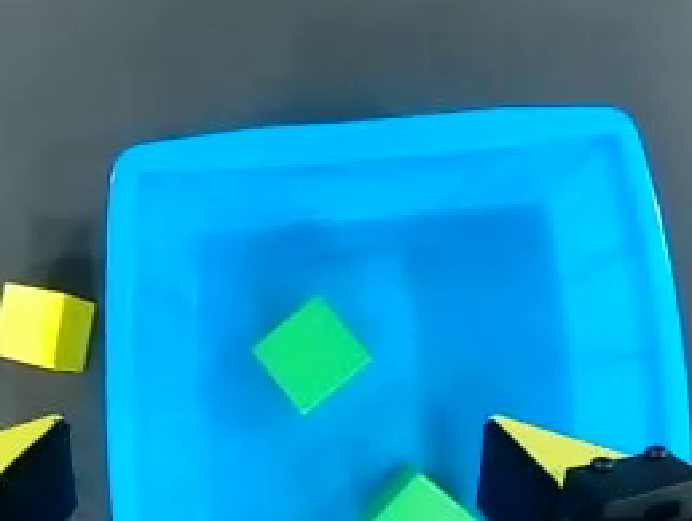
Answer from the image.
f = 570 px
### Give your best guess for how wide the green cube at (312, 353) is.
The breadth of the green cube at (312, 353) is about 0.029 m.

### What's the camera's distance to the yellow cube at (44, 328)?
The yellow cube at (44, 328) has a depth from the camera of 0.201 m.

